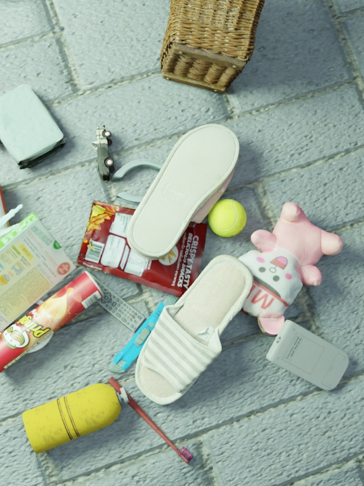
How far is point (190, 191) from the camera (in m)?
1.01
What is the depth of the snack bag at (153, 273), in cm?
104.5
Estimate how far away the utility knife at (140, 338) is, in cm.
104.9
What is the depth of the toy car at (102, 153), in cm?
107.2
